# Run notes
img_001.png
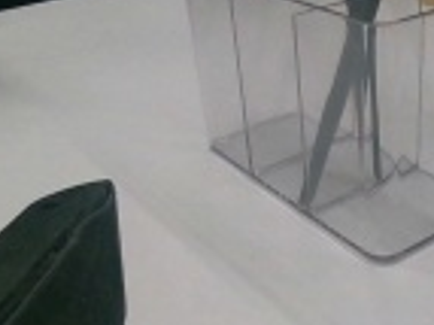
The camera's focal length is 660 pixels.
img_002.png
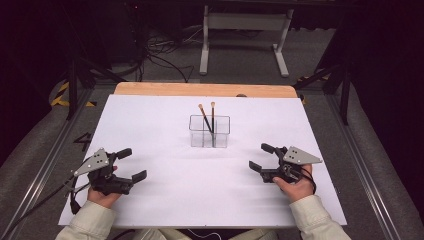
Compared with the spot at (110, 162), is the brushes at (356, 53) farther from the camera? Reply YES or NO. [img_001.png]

NO

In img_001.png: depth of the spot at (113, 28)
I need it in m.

0.517

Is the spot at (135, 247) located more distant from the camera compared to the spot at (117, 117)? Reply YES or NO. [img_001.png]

NO

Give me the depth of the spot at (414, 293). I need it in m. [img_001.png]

0.210

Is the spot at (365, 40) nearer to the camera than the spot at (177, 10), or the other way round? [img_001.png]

spot at (365, 40)

